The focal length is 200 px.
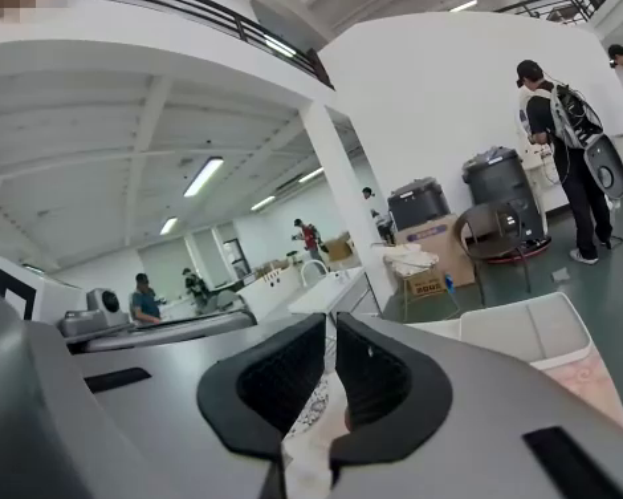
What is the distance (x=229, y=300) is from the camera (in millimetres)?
3539

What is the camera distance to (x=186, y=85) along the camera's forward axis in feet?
3.694

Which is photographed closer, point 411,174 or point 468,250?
point 468,250

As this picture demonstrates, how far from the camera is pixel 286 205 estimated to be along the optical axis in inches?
222.48

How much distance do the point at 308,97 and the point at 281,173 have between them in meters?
2.893

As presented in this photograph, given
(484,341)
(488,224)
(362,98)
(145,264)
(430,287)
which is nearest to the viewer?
(484,341)

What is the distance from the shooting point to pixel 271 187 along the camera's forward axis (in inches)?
193.89

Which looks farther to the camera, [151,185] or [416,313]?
[151,185]

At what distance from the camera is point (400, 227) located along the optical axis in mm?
1901

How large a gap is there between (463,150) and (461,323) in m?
2.223

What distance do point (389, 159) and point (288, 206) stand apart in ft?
12.385

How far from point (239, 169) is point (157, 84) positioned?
2392mm

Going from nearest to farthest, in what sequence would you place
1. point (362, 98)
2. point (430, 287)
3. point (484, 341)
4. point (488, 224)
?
1. point (484, 341)
2. point (488, 224)
3. point (430, 287)
4. point (362, 98)

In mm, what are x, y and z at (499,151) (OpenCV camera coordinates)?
(1554, -749, 1124)

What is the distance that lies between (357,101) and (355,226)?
5.818 ft

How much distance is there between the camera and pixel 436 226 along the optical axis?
151.4cm

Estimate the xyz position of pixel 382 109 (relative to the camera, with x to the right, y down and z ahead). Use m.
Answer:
(0.896, -1.756, 2.054)

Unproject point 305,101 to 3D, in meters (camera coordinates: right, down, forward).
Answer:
(-0.079, -1.468, 1.667)

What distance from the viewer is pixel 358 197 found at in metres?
1.901

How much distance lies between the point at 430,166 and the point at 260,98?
208.9 centimetres

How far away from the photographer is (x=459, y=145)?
1729 millimetres

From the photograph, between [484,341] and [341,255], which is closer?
[484,341]

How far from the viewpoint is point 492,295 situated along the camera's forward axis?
118.2 centimetres
